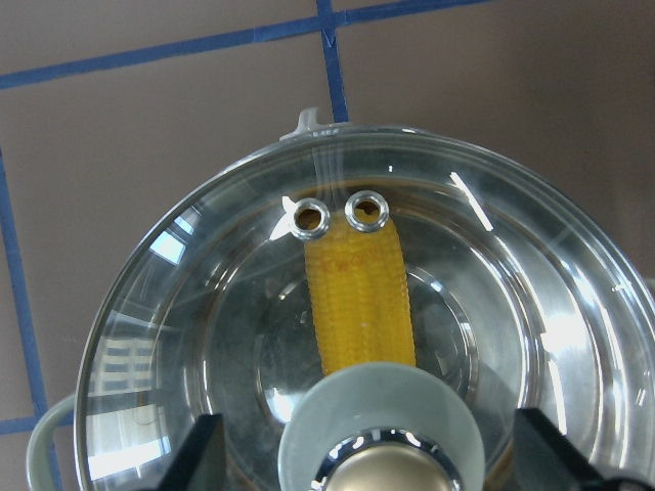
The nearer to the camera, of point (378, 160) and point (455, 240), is point (378, 160).
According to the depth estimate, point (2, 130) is 12.8 in from the camera.
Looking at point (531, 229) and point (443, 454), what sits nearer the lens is point (443, 454).
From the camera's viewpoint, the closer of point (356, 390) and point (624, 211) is point (356, 390).
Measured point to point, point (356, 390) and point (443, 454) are 1.3 in apart.
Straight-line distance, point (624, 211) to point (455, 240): 5.5 in.
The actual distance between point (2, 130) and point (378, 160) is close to 11.1 in.
